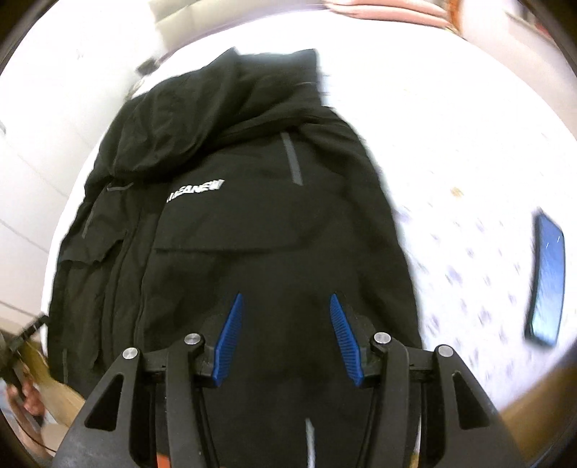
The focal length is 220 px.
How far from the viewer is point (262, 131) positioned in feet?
0.758

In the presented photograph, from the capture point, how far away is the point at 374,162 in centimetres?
21.3

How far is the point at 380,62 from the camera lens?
341 millimetres

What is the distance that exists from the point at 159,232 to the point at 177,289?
2.61 inches

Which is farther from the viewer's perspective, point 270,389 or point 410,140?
point 410,140

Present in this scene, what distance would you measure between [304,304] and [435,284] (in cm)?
10.7

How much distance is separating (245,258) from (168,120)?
20.9cm

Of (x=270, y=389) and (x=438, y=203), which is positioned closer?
(x=270, y=389)

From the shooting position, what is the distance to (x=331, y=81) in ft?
1.030

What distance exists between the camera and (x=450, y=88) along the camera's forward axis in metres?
0.269

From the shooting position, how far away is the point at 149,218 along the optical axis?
221 millimetres

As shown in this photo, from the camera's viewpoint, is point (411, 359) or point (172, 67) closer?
point (411, 359)

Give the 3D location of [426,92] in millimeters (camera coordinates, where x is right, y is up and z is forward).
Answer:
(240, 259, 268)

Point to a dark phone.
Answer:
[548,273]

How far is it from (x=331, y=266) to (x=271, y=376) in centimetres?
9.1

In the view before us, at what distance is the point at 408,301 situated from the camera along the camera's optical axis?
0.139m

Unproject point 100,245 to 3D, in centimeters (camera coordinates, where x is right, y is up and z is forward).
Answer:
(-27.5, -0.8, 23.8)

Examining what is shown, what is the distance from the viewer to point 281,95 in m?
0.240
